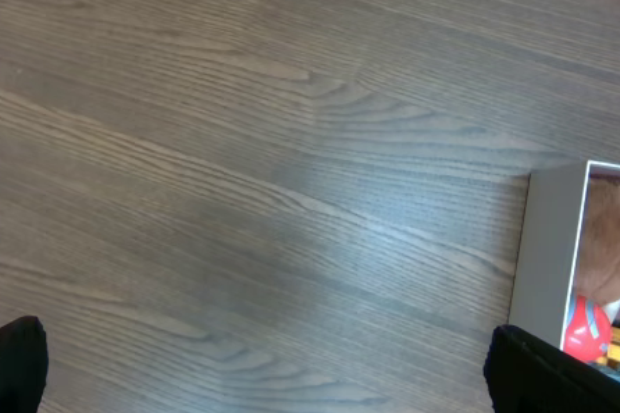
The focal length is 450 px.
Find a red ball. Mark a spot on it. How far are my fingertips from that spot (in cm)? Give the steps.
Where the fingertips would meet: at (266, 340), depth: about 9.5 cm
Red ball: at (588, 331), depth: about 36.6 cm
Ahead = object depth - fingertip depth = 36.6 - 9.5 = 27.1 cm
Right of the fingertips: about 26.1 cm
Down from the fingertips: about 9.0 cm
Straight-line distance = sqrt(ahead^2 + right^2 + down^2) = sqrt(27.1^2 + 26.1^2 + 9.0^2) = 38.7 cm
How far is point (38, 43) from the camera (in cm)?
49.2
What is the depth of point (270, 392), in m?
0.44
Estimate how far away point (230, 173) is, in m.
0.46
